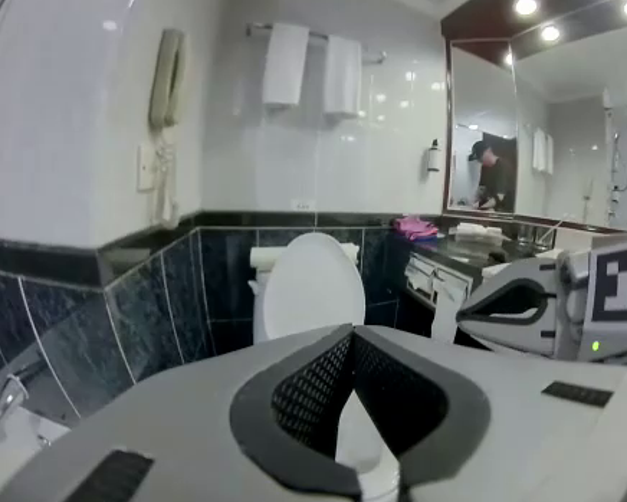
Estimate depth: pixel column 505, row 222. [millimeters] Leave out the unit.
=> 842
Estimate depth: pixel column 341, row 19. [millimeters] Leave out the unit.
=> 663
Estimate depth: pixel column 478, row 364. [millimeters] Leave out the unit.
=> 61
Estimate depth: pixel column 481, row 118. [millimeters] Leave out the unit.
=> 853
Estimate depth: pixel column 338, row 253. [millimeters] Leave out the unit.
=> 758
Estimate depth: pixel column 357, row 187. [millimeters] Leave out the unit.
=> 913
